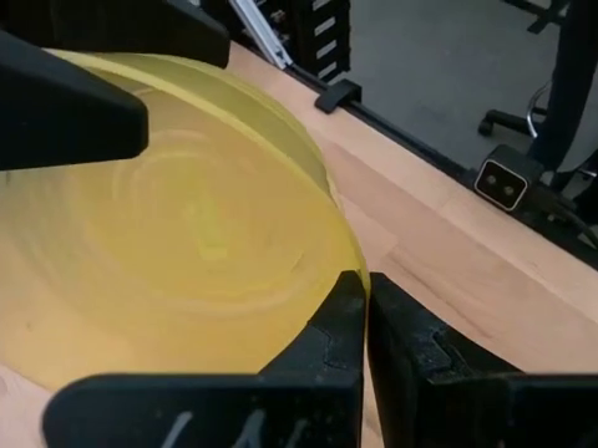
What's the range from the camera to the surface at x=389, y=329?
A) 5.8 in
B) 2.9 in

B) 2.9 in

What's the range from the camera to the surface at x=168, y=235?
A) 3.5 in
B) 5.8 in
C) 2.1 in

B) 5.8 in

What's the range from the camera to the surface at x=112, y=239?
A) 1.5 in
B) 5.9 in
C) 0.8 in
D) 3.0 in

B) 5.9 in

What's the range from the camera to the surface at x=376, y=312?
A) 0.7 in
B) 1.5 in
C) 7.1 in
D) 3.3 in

D) 3.3 in

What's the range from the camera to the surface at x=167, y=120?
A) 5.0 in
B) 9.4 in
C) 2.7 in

A) 5.0 in

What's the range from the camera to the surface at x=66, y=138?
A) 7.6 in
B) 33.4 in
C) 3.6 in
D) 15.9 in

C) 3.6 in

